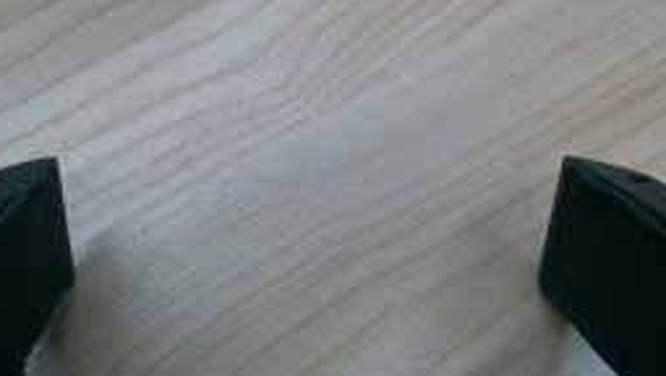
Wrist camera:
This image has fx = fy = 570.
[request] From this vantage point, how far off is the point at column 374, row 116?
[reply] approximately 12 cm
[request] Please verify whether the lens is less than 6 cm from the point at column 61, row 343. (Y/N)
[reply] N
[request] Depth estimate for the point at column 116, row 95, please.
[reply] approximately 12 cm
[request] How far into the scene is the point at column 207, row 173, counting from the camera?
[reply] approximately 11 cm
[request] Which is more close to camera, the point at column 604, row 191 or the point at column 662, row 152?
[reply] the point at column 604, row 191
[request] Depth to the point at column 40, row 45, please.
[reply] approximately 12 cm
